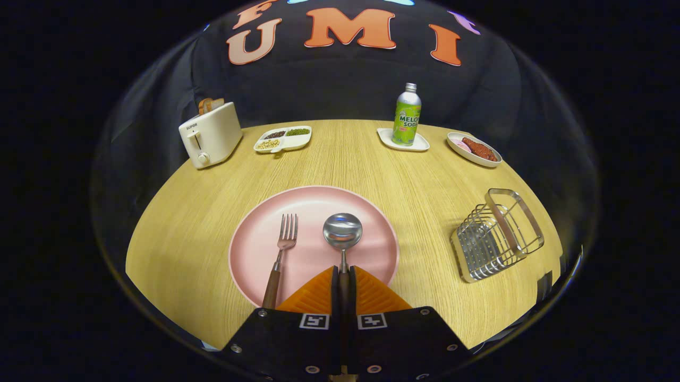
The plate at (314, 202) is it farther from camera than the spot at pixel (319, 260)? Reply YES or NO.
YES
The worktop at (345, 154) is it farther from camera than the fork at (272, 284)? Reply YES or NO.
YES
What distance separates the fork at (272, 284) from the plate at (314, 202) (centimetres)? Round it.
About 16 cm
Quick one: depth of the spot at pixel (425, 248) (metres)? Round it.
About 0.22 m
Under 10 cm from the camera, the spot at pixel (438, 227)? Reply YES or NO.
NO
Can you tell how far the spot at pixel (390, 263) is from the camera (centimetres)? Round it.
About 18 cm
